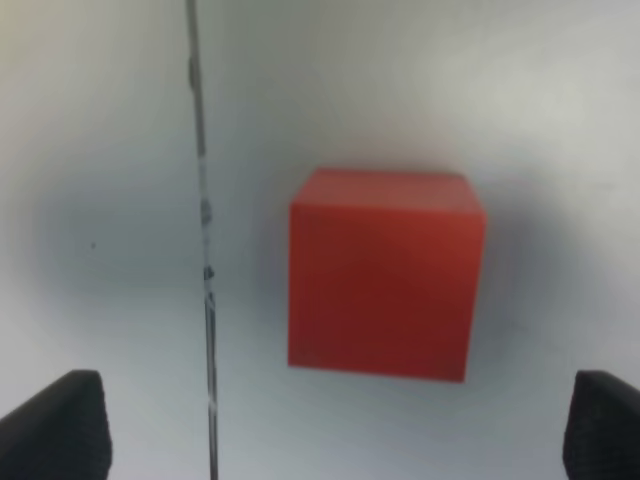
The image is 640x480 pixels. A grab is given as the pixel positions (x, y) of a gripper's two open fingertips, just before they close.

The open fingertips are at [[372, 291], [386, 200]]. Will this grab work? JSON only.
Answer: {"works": false, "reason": "too_narrow"}

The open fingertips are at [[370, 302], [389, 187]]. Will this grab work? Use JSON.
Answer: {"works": false, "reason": "too_narrow"}

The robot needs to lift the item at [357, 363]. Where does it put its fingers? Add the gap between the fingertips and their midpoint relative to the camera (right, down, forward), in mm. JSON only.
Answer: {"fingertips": [[259, 239], [507, 253]], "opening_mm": 63, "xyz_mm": [14, 1, 155]}

